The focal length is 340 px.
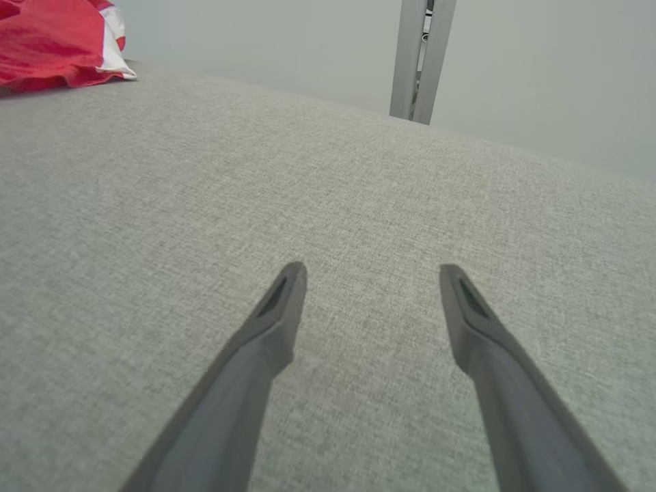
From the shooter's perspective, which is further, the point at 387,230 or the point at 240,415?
the point at 387,230

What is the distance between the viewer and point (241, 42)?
64.6 cm

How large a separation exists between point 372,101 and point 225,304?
21.99 inches

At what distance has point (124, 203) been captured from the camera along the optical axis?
0.181 meters

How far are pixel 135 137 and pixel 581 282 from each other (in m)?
0.278

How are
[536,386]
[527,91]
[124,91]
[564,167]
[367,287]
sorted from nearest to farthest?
[536,386] → [367,287] → [564,167] → [124,91] → [527,91]

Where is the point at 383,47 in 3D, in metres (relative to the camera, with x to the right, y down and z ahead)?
(0.091, -0.326, 0.539)

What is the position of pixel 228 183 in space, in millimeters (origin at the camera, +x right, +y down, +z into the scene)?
(-55, -35, 194)

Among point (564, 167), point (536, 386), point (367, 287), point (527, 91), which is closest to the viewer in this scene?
point (536, 386)

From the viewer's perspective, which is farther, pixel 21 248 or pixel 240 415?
pixel 21 248

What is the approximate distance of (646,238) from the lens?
16.9 cm

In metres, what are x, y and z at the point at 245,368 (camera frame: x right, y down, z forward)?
(-0.017, 0.026, 0.072)

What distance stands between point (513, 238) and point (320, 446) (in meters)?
0.133

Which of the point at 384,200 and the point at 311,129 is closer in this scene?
the point at 384,200

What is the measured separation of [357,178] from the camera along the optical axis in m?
0.202

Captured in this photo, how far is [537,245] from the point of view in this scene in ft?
0.525

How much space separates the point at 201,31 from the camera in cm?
67.1

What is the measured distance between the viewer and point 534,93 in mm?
478

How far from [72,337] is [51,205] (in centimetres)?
9.2

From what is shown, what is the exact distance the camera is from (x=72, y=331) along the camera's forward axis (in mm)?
128

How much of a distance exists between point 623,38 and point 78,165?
610 mm

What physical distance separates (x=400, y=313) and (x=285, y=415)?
0.180ft

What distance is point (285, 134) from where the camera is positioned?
0.803 ft
